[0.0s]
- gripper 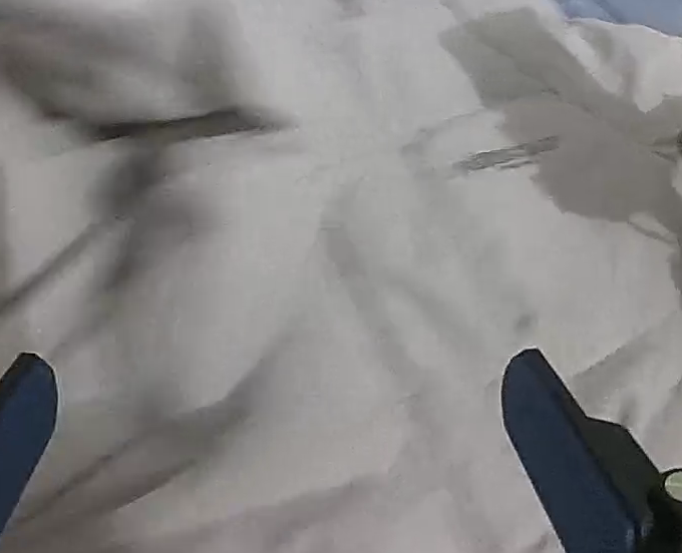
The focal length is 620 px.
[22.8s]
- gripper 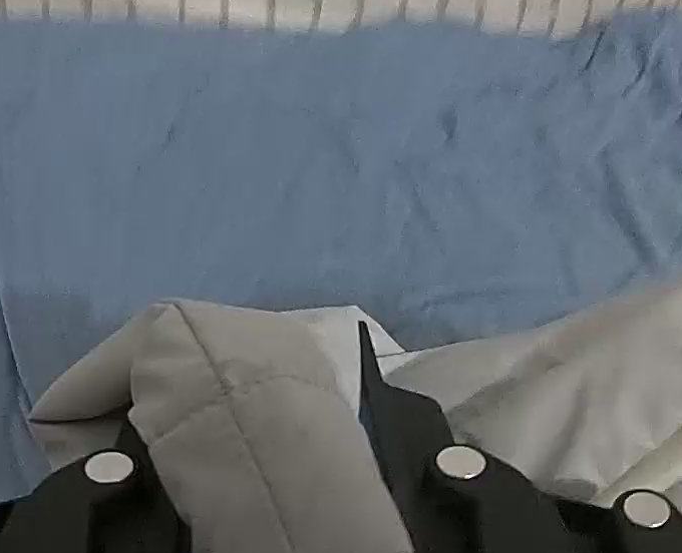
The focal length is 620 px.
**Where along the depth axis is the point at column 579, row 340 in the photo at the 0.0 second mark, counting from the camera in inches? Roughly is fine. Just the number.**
11

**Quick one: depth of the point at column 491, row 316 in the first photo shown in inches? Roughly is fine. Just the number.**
11

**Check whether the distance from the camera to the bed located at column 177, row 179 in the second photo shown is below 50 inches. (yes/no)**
yes

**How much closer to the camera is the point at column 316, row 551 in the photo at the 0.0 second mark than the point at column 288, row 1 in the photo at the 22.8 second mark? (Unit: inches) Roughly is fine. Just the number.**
32

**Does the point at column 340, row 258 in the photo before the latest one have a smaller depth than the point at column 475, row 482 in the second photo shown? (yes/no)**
no

